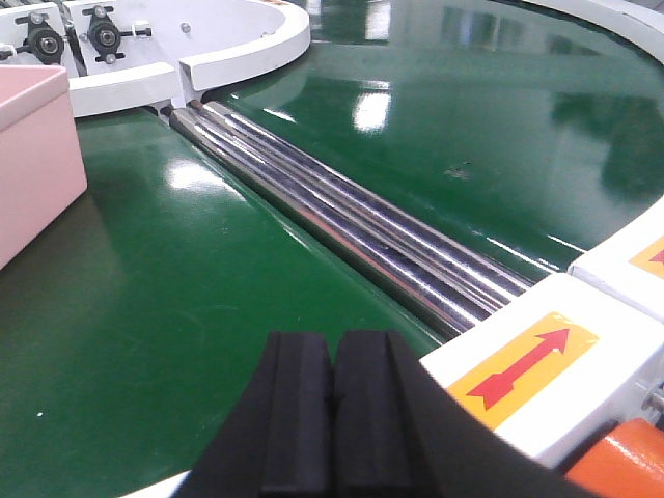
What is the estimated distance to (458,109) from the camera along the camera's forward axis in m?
0.59

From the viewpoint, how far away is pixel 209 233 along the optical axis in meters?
0.39

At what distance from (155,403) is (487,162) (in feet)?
1.16

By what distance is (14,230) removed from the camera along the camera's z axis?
35.9cm

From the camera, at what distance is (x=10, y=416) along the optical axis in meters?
0.27

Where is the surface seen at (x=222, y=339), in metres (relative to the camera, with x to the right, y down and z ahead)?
(-0.065, 0.064, 0.305)

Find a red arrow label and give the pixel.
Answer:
(529, 363)

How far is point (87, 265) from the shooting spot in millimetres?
364

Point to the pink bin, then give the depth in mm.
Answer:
(36, 156), 373 mm

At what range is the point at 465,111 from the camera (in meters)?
0.59

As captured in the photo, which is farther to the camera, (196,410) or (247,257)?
(247,257)

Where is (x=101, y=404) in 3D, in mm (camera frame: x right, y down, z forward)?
(-121, 90, 270)

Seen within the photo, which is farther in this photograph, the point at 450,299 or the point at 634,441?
the point at 450,299

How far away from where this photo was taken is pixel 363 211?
0.42 metres

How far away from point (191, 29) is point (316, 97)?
576 millimetres

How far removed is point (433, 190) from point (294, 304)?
0.18 metres

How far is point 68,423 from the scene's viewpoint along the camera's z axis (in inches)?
10.27

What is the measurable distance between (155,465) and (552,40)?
2.707 feet

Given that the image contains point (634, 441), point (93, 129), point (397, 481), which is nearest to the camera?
point (397, 481)
